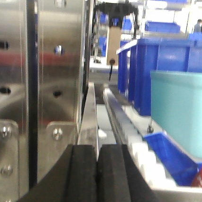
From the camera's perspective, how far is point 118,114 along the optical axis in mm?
495

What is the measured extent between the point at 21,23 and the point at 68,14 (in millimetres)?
50

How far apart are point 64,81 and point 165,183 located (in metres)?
0.158

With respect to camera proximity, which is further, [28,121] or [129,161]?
[28,121]

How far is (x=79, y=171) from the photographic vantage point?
9.0cm

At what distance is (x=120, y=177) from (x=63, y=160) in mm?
25

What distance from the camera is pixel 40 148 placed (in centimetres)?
28.9

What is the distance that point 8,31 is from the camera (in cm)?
24.2

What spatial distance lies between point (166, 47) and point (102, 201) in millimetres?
499

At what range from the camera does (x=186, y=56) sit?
52.9cm

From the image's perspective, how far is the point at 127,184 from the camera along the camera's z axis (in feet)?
0.272

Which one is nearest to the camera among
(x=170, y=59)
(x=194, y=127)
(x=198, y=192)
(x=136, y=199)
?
(x=136, y=199)

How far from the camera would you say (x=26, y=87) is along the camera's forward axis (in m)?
0.261

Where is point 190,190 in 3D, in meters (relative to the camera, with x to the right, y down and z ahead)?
(0.091, 0.090, 0.245)

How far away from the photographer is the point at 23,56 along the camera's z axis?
0.250m

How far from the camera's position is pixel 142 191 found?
0.081 meters

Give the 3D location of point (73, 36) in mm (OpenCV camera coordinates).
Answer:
(-30, -70, 253)

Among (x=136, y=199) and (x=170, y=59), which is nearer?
(x=136, y=199)

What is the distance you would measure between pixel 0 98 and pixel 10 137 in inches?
1.92

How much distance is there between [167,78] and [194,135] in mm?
124

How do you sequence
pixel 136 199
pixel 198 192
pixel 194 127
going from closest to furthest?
pixel 136 199, pixel 198 192, pixel 194 127

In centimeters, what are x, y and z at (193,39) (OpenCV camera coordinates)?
(19.8, -13.2, 50.7)

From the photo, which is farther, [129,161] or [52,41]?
[52,41]
